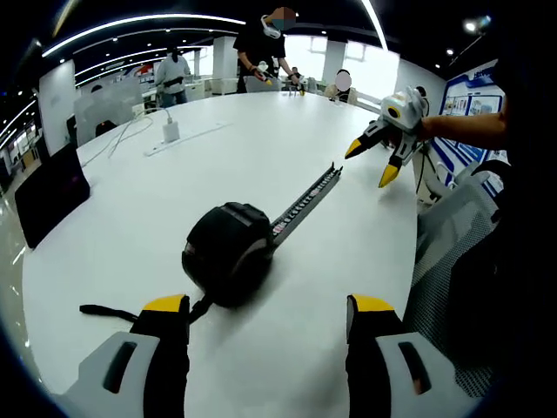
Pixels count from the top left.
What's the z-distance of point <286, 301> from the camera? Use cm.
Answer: The depth is 17.9 cm.
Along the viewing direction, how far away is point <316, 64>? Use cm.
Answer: About 422.7 cm from the camera.
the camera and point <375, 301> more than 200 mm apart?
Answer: No
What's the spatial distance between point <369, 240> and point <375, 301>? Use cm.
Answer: Estimated: 18.1 cm.
